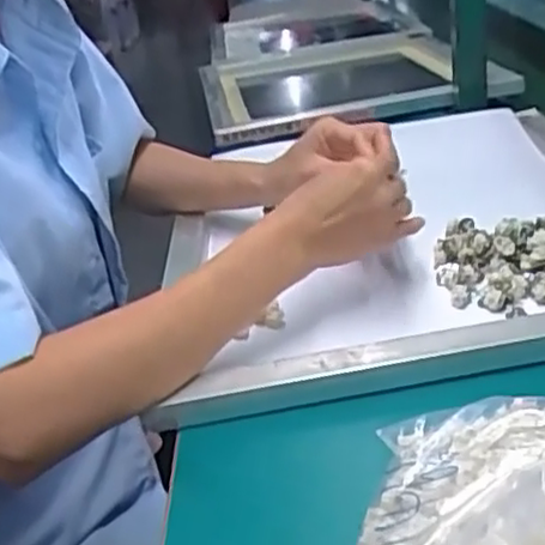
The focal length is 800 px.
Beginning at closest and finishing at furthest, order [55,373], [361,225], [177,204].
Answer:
[55,373] → [361,225] → [177,204]

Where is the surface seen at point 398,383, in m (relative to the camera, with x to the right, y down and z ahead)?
(0.080, 0.071, 0.502)

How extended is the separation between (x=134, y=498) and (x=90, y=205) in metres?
0.253

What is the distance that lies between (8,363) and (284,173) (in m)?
0.322

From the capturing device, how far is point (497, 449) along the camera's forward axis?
371mm

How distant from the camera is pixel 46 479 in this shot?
0.653m

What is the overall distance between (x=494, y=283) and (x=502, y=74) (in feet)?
2.106

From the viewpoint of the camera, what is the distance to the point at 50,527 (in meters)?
0.643

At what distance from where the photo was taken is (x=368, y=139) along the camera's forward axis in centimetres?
69.3

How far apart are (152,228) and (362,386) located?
0.410m

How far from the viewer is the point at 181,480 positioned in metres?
0.519

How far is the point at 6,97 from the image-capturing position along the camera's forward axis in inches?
24.82

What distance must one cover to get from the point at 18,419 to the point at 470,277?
33.8 cm

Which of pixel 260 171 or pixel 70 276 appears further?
pixel 260 171

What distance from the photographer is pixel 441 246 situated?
0.653m

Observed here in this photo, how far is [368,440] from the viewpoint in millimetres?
505

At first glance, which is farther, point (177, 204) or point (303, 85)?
point (303, 85)

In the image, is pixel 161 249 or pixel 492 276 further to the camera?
pixel 161 249

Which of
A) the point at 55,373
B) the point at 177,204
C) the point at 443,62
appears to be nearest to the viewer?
the point at 55,373

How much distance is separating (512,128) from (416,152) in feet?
0.371

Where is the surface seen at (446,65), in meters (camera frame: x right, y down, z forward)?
(0.312, -0.366, 1.458)

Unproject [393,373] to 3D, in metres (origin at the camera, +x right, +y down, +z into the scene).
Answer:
(0.076, 0.063, 0.500)

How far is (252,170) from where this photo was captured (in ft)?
2.449
